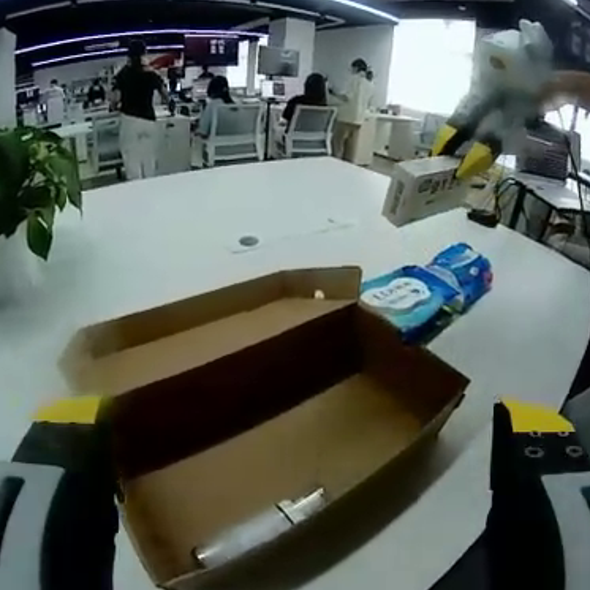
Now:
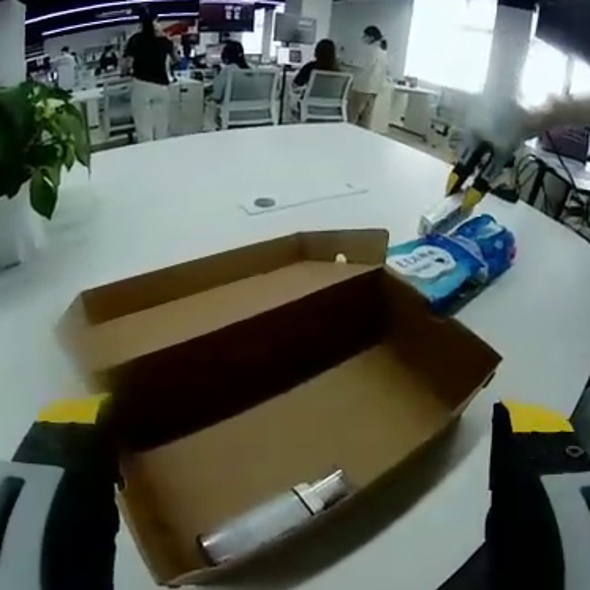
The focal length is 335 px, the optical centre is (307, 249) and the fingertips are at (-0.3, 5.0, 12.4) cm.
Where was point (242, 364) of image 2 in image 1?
[231, 394]
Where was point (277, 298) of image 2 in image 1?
[262, 332]
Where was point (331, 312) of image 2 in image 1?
[310, 345]
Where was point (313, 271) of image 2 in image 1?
[295, 307]
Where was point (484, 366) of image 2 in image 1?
[454, 389]
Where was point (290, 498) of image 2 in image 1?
[275, 514]
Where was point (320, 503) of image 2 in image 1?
[301, 517]
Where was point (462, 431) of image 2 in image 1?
[436, 450]
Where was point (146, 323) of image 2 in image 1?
[141, 357]
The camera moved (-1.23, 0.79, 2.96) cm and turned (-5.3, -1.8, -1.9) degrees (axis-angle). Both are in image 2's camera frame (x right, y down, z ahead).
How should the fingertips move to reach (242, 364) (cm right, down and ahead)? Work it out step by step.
In image 1: (231, 394)
Lens distortion: too large to triangulate
Depth ≈ 27.2 cm
Right of the camera ≈ -5.5 cm
Down from the camera ≈ 9.9 cm
From the fingertips = (right, down, depth) − fingertips = (-5.5, 9.9, 27.2) − (-0.3, 5.0, 12.4) = (-5.2, 4.9, 14.8) cm
Would closing now pinch that exact spot? no
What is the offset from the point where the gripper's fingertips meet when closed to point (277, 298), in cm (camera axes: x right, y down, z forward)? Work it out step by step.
In image 1: (262, 332)
Lens distortion: small
With the camera's turn undone = (262, 332) rotated by (5.3, 1.8, 1.9) degrees = (271, 298)
Parallax in x = 271 − 277 = -6 px, too small to triangulate
Depth ≈ 29.3 cm
Right of the camera = (x − centre x) × depth / focal length = (277 − 307) × 29.3 / 335 = -2.6 cm
Down from the camera = (y − centre y) × depth / focal length = (298 − 249) × 29.3 / 335 = 4.3 cm
From the fingertips = (right, down, depth) − fingertips = (-2.6, 4.3, 29.3) − (-0.3, 5.0, 12.4) = (-2.3, -0.7, 16.9) cm
Would closing now pinch that exact spot? no
